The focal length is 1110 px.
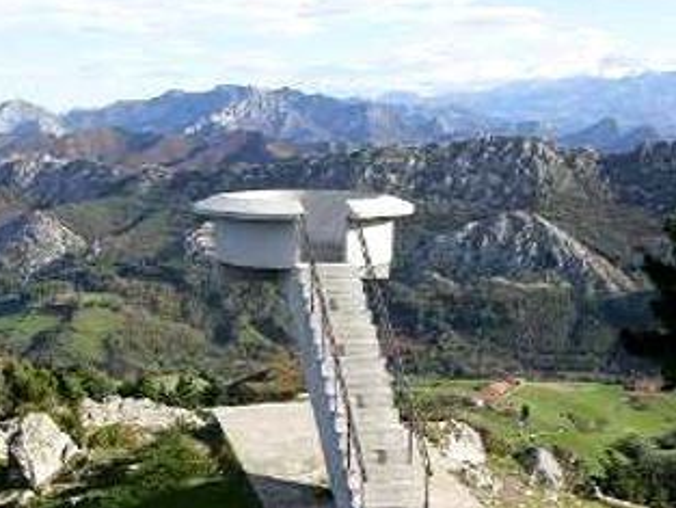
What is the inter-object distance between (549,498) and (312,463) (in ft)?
16.5

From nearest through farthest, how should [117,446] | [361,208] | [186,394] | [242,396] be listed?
[361,208] < [117,446] < [242,396] < [186,394]

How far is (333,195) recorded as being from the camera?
2213 centimetres

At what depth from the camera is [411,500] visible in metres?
18.1

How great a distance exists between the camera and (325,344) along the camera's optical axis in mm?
19676

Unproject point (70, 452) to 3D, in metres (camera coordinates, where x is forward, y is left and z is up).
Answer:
(25.12, 6.10, -4.53)

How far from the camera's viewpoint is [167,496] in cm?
2094

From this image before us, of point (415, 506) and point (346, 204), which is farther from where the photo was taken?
point (346, 204)

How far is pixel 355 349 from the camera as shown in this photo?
65.5ft

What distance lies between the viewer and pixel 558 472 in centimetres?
2904

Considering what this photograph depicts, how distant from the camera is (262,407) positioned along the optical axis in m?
25.9

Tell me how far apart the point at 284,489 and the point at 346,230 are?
5.19 m

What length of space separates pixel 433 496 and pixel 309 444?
12.2ft

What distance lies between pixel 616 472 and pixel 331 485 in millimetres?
30773

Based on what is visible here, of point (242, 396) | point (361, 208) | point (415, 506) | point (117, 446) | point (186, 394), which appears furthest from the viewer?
point (186, 394)

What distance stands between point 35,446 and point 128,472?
255cm

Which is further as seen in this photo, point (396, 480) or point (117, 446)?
point (117, 446)

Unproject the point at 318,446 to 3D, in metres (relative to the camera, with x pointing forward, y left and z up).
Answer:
(22.55, 0.40, -3.90)

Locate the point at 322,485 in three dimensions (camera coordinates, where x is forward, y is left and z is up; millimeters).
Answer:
(20021, 278, -4167)

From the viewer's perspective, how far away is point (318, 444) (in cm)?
2280

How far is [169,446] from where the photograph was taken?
2435 centimetres

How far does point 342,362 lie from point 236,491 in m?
3.04

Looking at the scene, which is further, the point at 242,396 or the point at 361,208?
the point at 242,396
